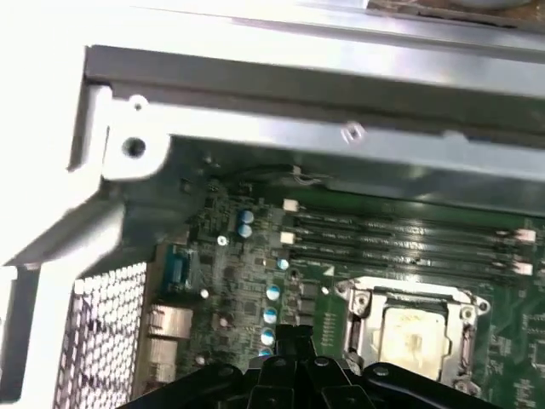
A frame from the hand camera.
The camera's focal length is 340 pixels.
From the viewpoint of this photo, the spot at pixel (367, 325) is 21.5 cm away.
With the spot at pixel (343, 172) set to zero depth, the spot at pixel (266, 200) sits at 4.3 cm.
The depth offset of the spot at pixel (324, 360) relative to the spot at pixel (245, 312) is -10.7 cm.
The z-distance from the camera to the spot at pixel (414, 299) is 21.8 cm.
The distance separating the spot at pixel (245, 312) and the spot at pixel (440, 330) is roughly 12.5 cm.
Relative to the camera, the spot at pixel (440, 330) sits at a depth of 21.3 cm.
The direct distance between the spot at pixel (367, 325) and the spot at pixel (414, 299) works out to 3.5 cm.
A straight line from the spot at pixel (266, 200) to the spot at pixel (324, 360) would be 12.6 cm long.
